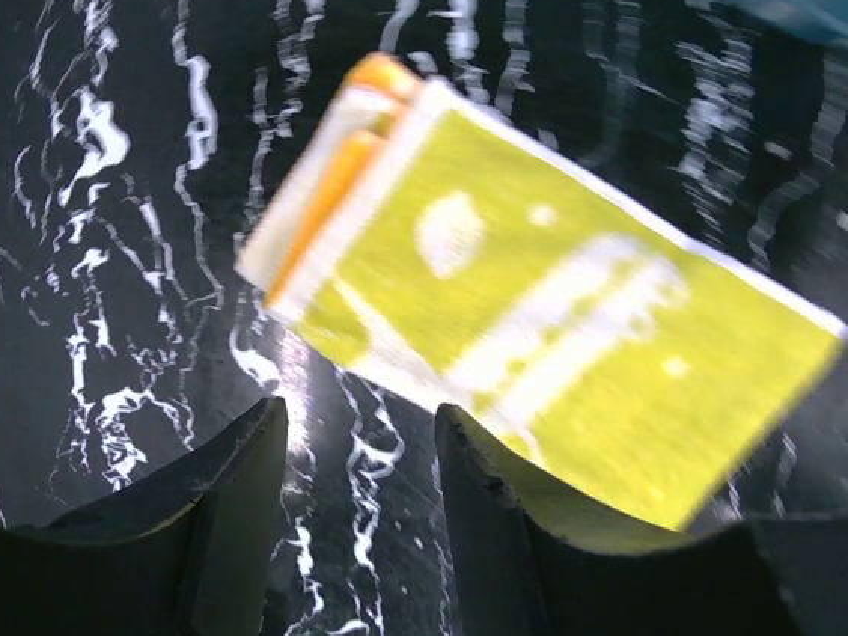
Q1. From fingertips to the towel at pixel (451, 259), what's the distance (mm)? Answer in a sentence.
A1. The straight-line distance between the gripper tips and the towel at pixel (451, 259) is 143 mm.

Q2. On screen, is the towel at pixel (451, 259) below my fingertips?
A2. No.

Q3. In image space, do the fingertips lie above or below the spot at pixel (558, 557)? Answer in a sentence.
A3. The fingertips appear above the spot at pixel (558, 557) in the shot.

